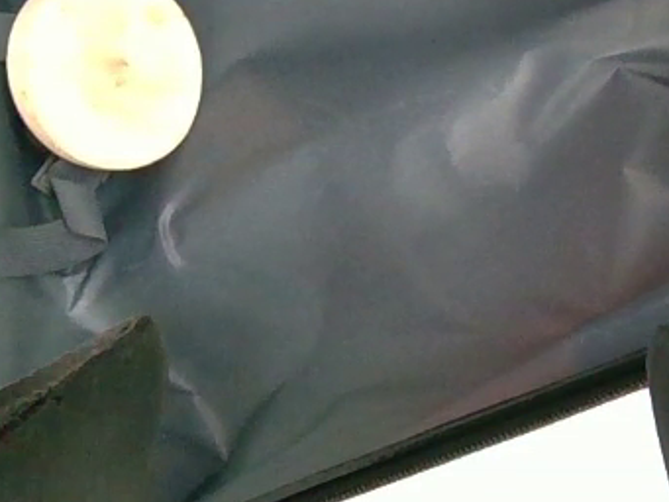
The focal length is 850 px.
depth of the spot at (57, 81): 373 millimeters
shallower of the spot at (416, 214) and the spot at (140, 157): the spot at (416, 214)
viewer distance to the spot at (134, 365): 139 millimeters
